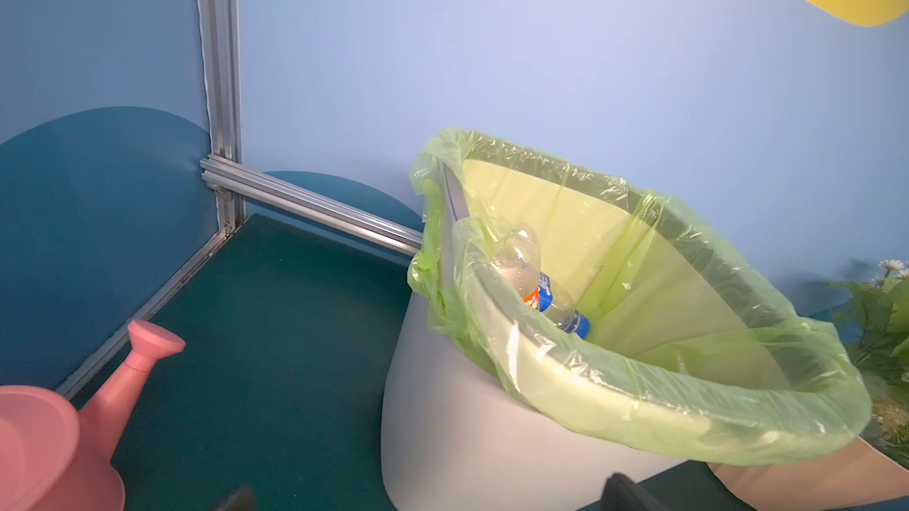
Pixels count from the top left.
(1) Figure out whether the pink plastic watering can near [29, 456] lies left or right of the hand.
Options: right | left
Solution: left
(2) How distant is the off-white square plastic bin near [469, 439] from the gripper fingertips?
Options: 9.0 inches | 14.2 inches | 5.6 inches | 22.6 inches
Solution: 5.6 inches
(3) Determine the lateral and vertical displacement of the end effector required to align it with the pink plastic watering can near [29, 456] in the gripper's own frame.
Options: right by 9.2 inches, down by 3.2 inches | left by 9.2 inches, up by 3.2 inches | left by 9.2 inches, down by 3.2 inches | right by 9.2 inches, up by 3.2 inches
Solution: left by 9.2 inches, down by 3.2 inches
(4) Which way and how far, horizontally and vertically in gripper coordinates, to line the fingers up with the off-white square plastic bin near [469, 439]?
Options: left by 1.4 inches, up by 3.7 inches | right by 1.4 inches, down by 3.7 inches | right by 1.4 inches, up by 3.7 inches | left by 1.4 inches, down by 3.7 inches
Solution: right by 1.4 inches, down by 3.7 inches
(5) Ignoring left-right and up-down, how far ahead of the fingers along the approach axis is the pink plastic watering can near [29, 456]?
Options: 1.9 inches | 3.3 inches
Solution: 3.3 inches
